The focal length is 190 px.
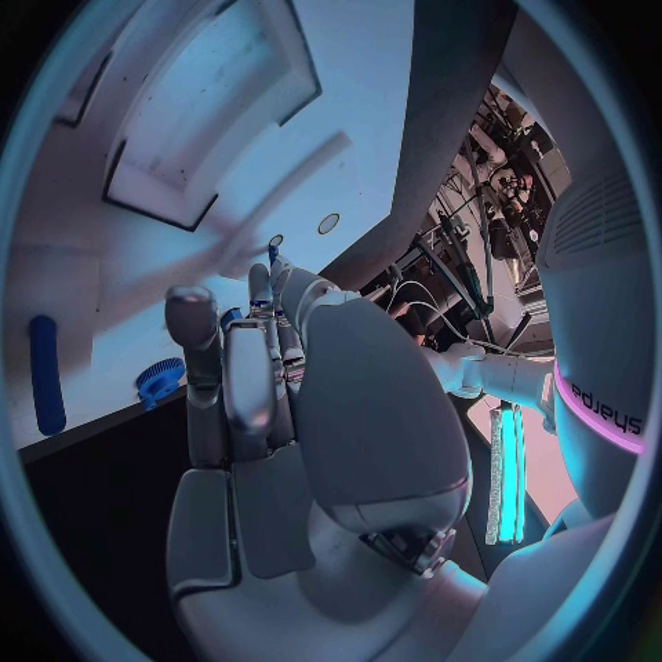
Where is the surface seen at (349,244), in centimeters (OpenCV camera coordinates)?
(3.1, -9.2, 23.9)

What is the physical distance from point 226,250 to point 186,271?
0.029 m

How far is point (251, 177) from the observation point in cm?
7.7

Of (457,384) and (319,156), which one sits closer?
(319,156)

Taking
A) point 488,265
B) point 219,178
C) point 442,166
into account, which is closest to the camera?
point 219,178

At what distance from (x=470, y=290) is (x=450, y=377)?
39.6cm

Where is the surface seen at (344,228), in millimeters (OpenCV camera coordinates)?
(19, -87, 186)

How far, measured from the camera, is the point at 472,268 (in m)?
0.528

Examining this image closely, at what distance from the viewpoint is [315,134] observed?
0.077 metres

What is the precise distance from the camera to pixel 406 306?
1462mm

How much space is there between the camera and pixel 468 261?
0.558 metres

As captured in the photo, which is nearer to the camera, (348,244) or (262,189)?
(262,189)

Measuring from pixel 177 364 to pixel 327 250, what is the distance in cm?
20.4

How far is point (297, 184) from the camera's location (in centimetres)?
9.7

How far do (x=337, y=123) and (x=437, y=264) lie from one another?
61.6 cm

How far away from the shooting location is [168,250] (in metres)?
0.077

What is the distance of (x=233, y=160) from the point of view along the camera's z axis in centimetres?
5.4

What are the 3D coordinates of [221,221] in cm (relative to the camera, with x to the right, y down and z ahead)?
(-5.9, -5.0, 8.9)

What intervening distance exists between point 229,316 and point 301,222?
0.332ft

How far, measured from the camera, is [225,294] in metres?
0.147

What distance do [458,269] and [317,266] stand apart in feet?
2.187

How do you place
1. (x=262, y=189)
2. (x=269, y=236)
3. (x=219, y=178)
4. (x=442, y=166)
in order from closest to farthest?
(x=219, y=178) < (x=262, y=189) < (x=269, y=236) < (x=442, y=166)
